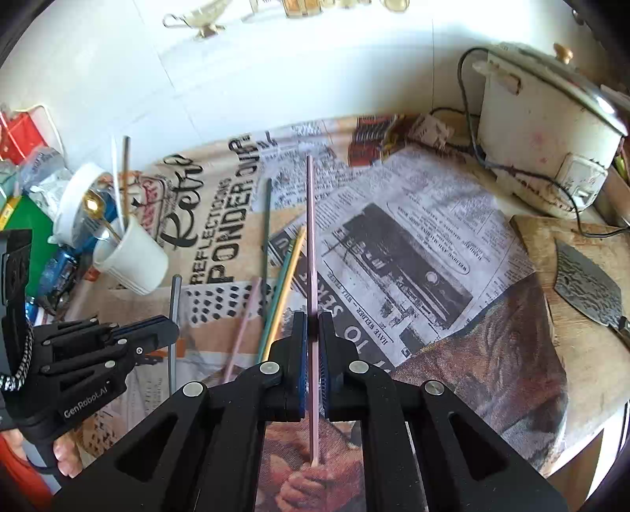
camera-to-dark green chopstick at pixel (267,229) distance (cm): 31.4
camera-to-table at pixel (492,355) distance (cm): 17.3
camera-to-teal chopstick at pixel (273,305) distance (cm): 25.0
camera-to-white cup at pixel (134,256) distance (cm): 25.4
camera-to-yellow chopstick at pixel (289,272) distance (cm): 26.6
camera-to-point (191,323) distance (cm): 26.2
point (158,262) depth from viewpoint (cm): 29.8
